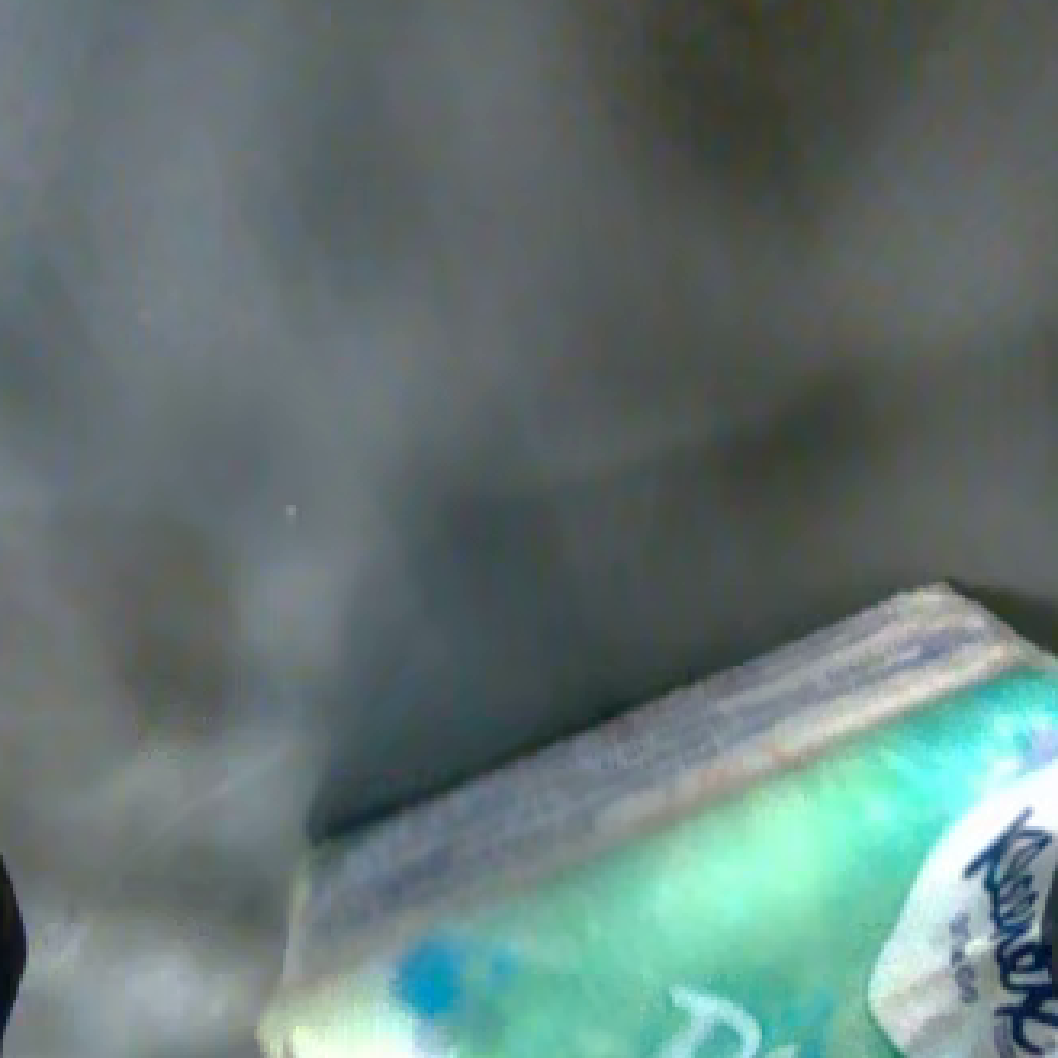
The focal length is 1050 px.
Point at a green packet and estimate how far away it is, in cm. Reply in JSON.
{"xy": [705, 911], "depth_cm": 9.0}
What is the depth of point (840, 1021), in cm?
9.3
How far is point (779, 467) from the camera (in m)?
0.10
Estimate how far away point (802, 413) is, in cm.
10.1
